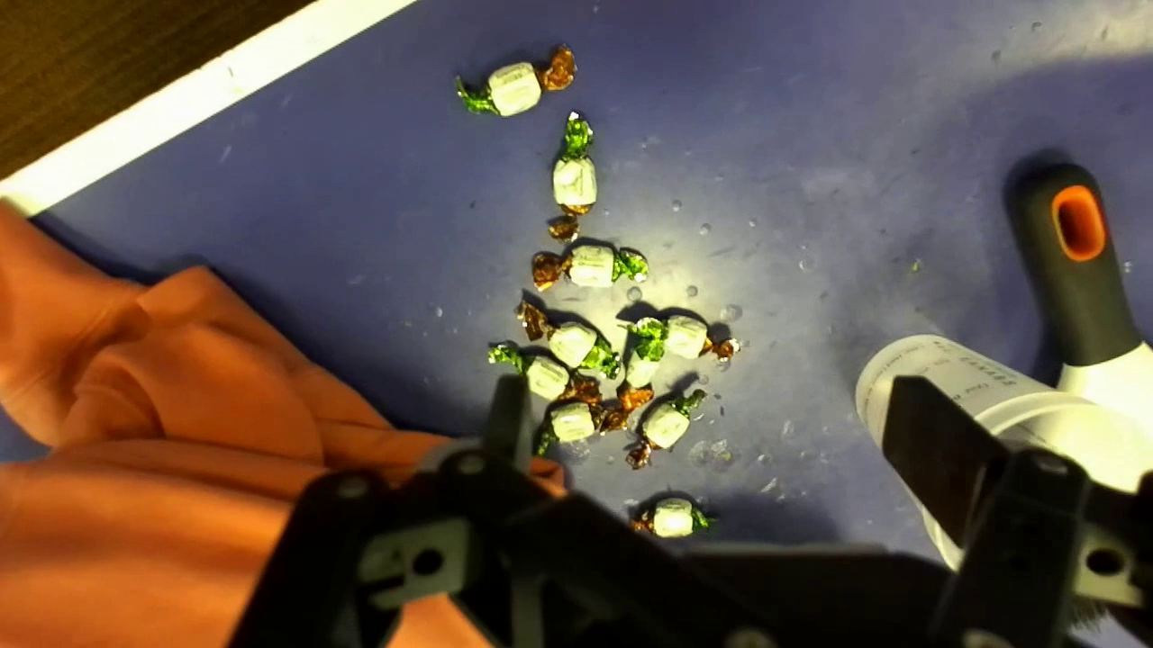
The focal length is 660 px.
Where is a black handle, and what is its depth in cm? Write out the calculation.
Location: (1055, 203)
Edges: (1044, 168), (1101, 362)
Apparent size = √((1101 − 1044)² + (362 − 168)²) = 202 px
Physical size ≈ 11.1 cm
Depth = focal length × physical size ÷ apparent size = 660 × 11.1 ÷ 202 = 36.3 cm
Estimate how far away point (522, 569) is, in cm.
9.3
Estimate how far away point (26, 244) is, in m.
0.301
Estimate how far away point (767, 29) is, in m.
0.305
